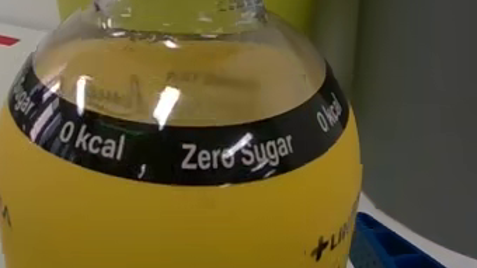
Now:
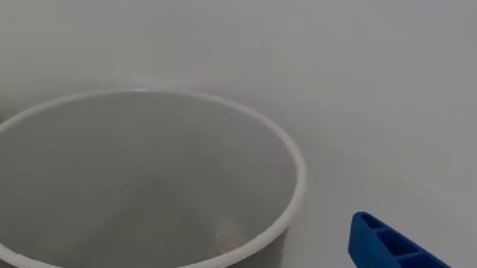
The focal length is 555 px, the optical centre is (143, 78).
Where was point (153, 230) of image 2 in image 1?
out of view
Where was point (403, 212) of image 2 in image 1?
out of view
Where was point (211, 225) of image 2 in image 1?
out of view
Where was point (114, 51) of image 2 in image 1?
out of view
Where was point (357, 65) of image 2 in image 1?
out of view
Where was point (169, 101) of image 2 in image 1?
out of view
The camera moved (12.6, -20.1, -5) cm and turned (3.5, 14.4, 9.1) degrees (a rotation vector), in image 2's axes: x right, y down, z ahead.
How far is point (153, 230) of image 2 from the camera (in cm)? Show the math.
Same point in image 1: out of view, so can't triangulate
Depth: about 45.2 cm
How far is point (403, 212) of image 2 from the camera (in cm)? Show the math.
Same point in image 1: out of view, so can't triangulate
Depth: about 43.4 cm
